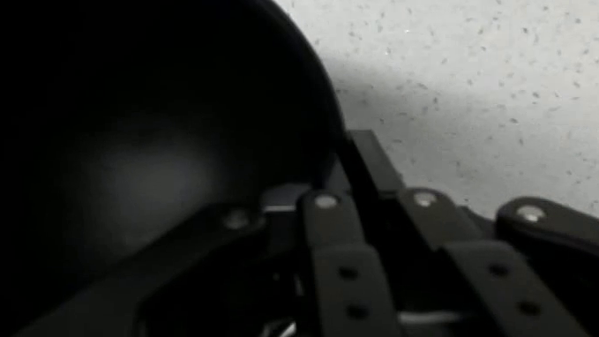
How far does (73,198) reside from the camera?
0.216 meters

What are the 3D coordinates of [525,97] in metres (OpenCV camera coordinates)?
(0.109, -0.035, 0.330)

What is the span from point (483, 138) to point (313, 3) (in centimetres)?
11.0

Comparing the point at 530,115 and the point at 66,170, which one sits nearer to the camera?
the point at 66,170

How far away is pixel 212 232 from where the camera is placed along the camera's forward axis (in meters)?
0.117

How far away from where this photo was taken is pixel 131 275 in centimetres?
10.4

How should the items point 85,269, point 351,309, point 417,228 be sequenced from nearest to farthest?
point 351,309 < point 417,228 < point 85,269

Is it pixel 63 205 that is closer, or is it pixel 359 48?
pixel 63 205

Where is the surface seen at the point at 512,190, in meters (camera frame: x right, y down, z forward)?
(0.108, 0.011, 0.352)

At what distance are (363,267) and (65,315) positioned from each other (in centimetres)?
4.6

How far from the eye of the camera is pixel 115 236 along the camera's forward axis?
22.1cm

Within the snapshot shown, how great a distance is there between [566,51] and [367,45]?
3.61 inches

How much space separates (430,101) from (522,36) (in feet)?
0.169

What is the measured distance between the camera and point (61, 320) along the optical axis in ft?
0.309

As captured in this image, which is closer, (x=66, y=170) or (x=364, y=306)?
(x=364, y=306)

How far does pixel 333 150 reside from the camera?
0.176 meters

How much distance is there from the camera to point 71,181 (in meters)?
0.216

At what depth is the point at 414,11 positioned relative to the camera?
31.4cm

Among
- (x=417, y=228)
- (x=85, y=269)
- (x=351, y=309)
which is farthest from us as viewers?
(x=85, y=269)

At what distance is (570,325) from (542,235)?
0.030m

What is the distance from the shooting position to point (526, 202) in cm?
13.4

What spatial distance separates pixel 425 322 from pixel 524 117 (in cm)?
25.2

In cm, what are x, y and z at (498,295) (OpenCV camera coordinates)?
(2.8, 1.8, 9.9)
